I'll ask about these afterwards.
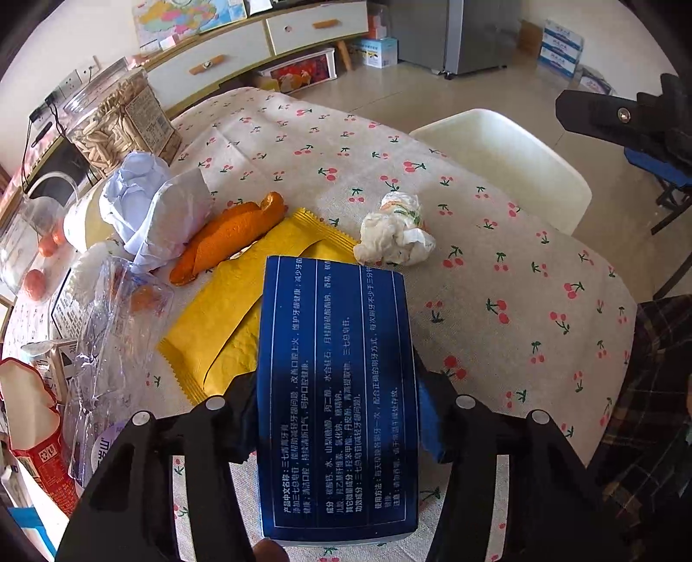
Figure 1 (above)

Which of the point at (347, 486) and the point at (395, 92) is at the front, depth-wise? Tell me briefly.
Should be the point at (347, 486).
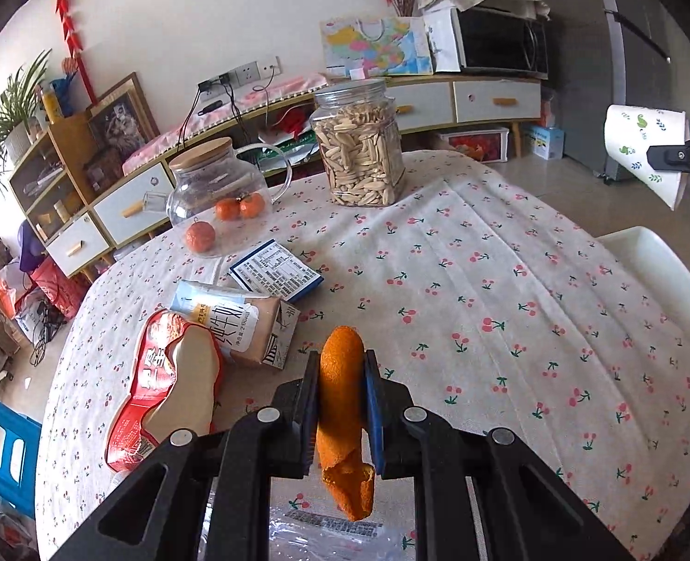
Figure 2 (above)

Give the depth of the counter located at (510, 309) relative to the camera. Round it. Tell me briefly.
The camera is 8 inches from the counter located at (510, 309).
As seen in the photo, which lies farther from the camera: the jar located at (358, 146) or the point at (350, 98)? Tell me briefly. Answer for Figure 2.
The jar located at (358, 146), I'd say.
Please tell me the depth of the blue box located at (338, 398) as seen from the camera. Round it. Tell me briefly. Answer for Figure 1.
It's about 3 inches away.
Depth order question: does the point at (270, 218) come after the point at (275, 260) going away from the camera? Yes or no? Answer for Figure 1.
yes
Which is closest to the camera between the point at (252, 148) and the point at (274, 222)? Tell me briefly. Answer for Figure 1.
Pretty sure it's the point at (274, 222).
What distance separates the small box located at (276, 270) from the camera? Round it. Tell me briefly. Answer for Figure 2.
It's roughly 10 inches from the lens.
